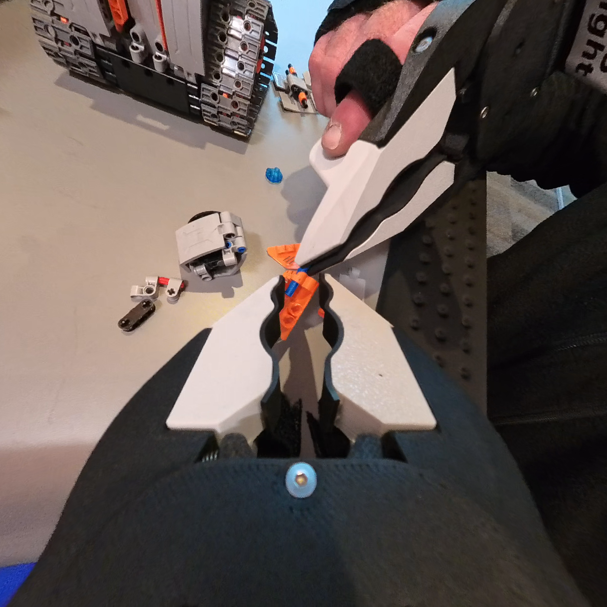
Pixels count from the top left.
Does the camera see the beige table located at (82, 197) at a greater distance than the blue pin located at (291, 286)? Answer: yes
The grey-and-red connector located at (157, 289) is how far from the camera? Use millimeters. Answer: 172 millimeters
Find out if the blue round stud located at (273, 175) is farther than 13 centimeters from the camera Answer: yes
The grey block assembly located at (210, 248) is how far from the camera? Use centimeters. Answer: 15.4 centimeters
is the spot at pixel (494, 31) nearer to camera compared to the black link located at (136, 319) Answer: yes
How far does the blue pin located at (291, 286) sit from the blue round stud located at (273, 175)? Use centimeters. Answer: 13.9 centimeters
